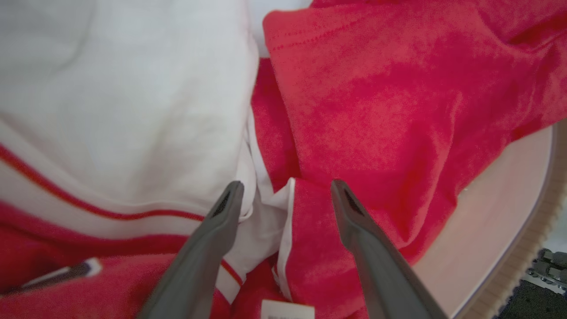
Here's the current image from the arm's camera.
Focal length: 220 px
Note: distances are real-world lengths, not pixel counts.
- How long would a straight line from the spot at pixel (258, 13) to the spot at pixel (400, 265) be?
- Around 152 millimeters.
- Tell me the depth offset from the spot at pixel (368, 230) to the spot at pixel (258, 13).
- About 60 millimeters.
- Estimate the distance between the camera and the spot at pixel (365, 256).
- Depth: 68 millimeters.
- What's the depth to the spot at pixel (347, 212)?
- The camera is 81 millimeters from the spot at pixel (347, 212).
- Camera-to-spot at pixel (347, 207) range?
- 84 millimeters from the camera.
- how far the spot at pixel (368, 230) from the spot at pixel (347, 207)
- It comes to 13 millimeters.
